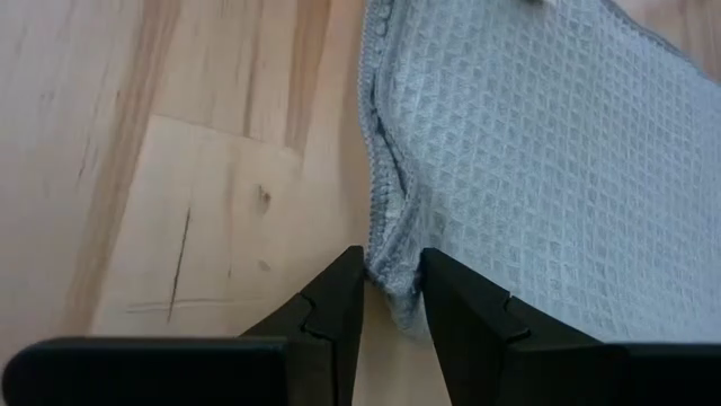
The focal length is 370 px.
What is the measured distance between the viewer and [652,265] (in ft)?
0.511

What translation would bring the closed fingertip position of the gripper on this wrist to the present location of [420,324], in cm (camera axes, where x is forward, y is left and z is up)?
(0.1, -0.7, -1.6)

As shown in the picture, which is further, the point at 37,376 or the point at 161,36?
the point at 161,36

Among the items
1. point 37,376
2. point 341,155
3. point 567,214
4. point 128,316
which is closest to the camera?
point 37,376

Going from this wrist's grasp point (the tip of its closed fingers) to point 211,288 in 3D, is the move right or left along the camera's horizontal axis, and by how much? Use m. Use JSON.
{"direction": "left", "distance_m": 0.050}

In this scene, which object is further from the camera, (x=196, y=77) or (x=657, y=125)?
(x=657, y=125)

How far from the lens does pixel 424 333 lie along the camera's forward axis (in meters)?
0.112

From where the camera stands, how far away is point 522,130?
13.7cm

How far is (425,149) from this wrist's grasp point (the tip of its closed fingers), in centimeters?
4.0

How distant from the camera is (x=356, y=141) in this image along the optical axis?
11.4 cm

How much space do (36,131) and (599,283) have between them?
0.183 meters

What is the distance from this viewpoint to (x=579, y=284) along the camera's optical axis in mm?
137

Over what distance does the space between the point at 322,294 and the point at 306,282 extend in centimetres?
3.0

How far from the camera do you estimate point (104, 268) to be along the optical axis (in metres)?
0.086

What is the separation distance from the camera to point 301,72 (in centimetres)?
11.0

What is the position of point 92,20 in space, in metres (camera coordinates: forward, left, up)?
(0.090, 0.068, 0.047)

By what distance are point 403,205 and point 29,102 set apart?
0.097 meters

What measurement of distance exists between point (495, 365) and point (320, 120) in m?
0.081

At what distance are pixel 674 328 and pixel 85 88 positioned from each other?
22.4 cm

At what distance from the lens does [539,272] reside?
0.130 metres

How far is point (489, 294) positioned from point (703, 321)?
0.515ft

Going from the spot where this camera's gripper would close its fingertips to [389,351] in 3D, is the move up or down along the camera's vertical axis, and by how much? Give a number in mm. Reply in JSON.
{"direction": "down", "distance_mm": 24}

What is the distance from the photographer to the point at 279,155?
105 mm

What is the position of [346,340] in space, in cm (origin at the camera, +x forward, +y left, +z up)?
(6.9, 0.3, -2.5)

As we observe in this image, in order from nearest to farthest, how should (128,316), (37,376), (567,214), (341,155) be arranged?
(37,376), (128,316), (341,155), (567,214)

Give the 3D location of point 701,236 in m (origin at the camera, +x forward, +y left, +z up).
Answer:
(0.173, -0.161, -0.014)
